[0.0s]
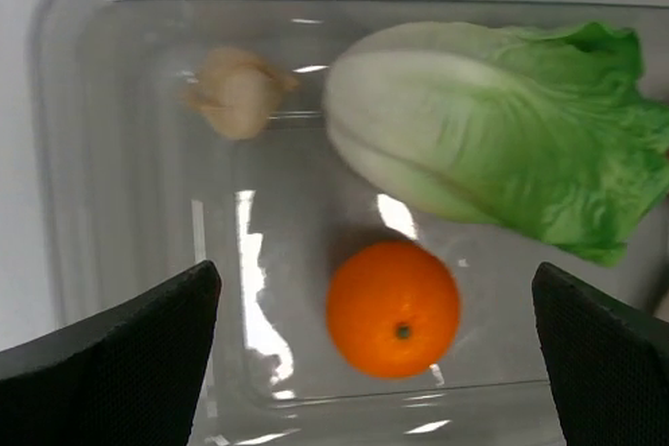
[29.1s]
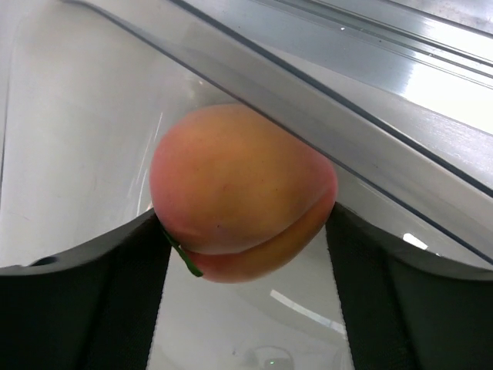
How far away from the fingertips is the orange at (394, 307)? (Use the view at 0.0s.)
Approximately 11.9 centimeters.
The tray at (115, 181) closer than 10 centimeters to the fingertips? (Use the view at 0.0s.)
No.
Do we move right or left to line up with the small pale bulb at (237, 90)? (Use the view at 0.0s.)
Left.
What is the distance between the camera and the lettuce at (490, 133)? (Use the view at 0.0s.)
Approximately 23.7 centimeters.
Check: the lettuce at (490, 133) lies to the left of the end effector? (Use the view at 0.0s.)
No.
